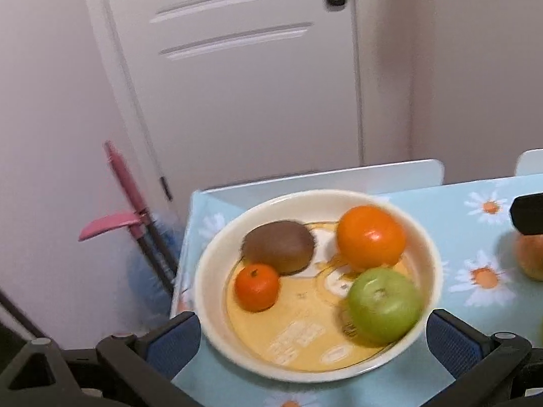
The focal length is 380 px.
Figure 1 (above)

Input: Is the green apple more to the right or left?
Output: right
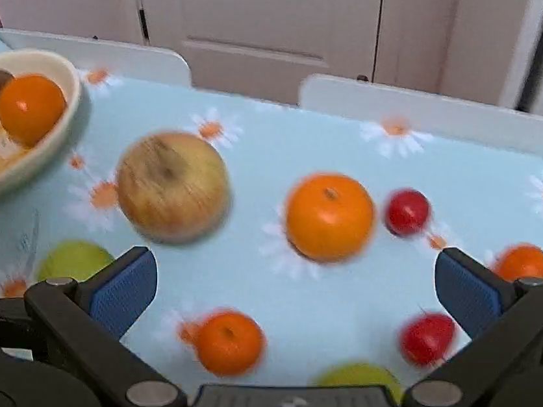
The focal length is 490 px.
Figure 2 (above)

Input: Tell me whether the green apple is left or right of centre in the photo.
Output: left
